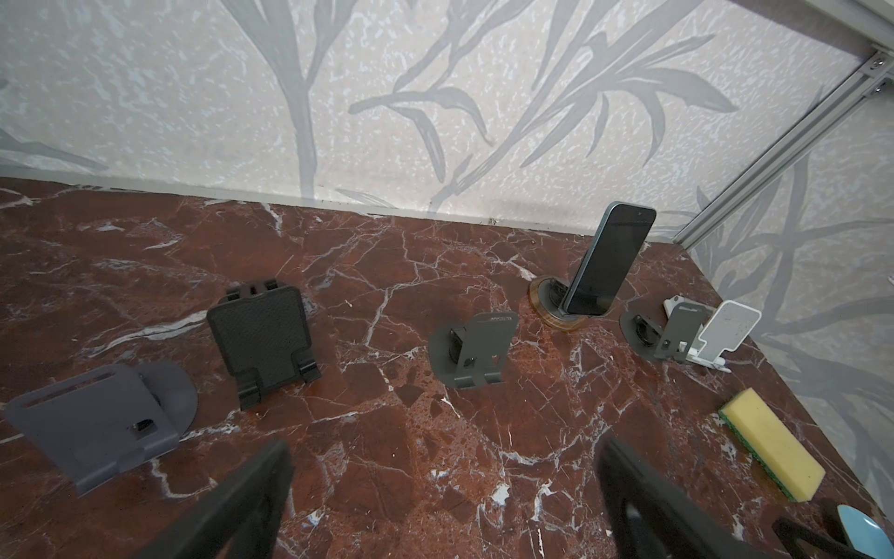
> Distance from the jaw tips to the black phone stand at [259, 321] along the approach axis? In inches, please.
Around 6.4 in to go.
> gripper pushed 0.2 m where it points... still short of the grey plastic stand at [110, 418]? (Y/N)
N.
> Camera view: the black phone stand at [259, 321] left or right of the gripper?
My answer: left.
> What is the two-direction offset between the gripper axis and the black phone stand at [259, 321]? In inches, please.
In the gripper frame, pointing the fingers straight at the black phone stand at [259, 321] calls for a shift of 6.1 in to the left and 2.4 in down.
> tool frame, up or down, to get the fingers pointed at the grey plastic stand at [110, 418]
In gripper coordinates, pointing straight at the grey plastic stand at [110, 418] requires the gripper to move down.
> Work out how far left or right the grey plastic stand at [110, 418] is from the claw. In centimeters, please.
Roughly 23.2 cm to the left for the grey plastic stand at [110, 418].
